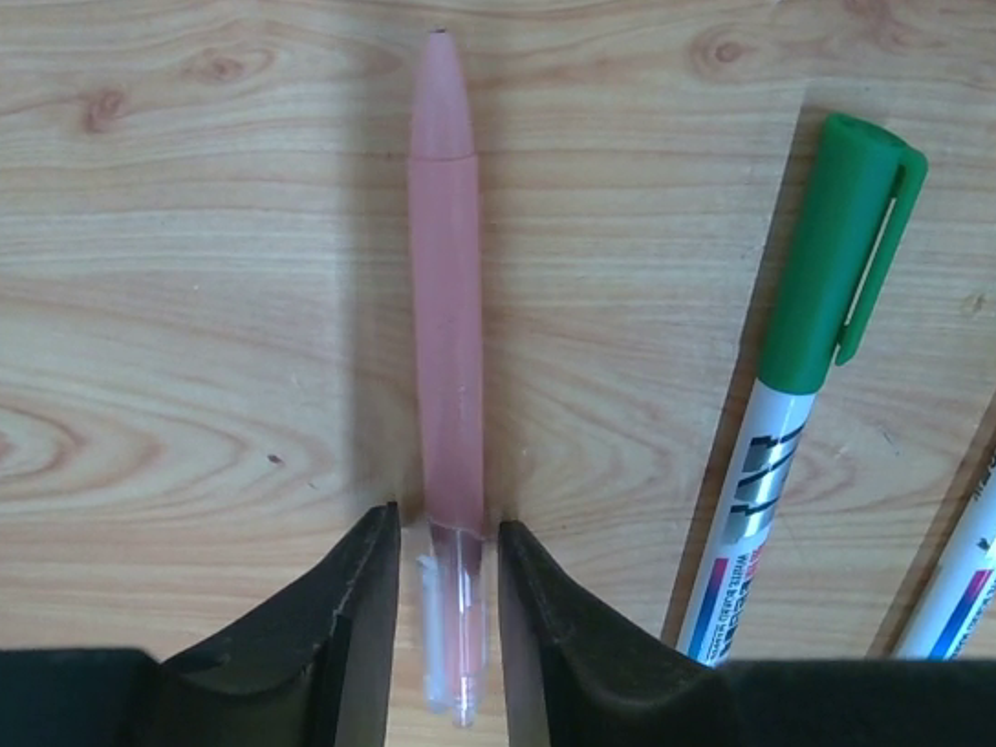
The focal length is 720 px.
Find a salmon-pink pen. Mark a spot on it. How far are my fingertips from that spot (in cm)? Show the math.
Where the fingertips would meet: pixel (445, 524), depth ~ 14.9 cm
Salmon-pink pen: pixel (443, 163), depth ~ 11.0 cm
Ahead = object depth - fingertip depth = 11.0 - 14.9 = -3.9 cm
Right of the fingertips ~ 0.0 cm
Down from the fingertips ~ -6.0 cm
Total distance = sqrt(ahead**2 + right**2 + down**2) = sqrt((-3.9)**2 + 0.0**2 + (-6.0)**2) = 7.2 cm
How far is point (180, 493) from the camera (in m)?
0.154
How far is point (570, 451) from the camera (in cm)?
14.0
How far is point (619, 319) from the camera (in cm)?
12.5
